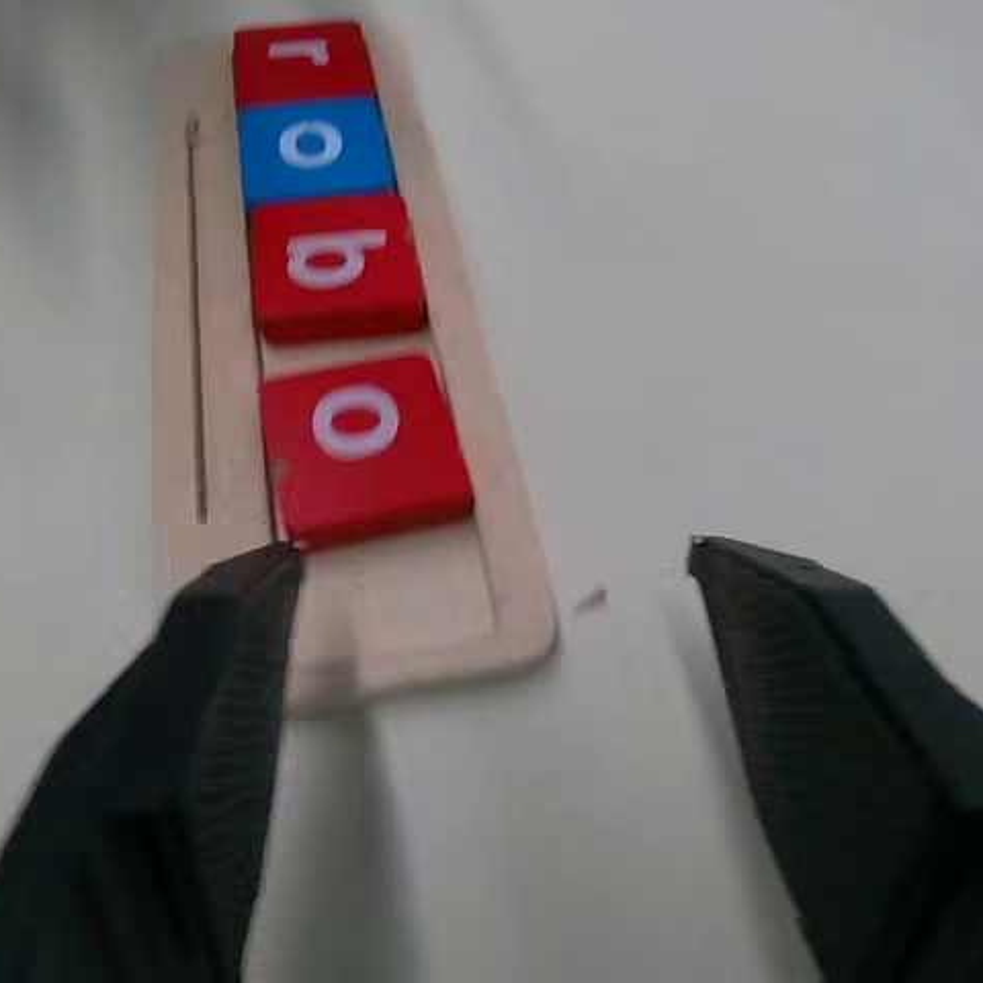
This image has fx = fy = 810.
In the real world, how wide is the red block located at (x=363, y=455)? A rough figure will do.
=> About 0.03 m.
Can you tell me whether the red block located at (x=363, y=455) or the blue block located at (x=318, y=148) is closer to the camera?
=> The red block.
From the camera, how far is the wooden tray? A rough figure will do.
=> About 0.13 m.
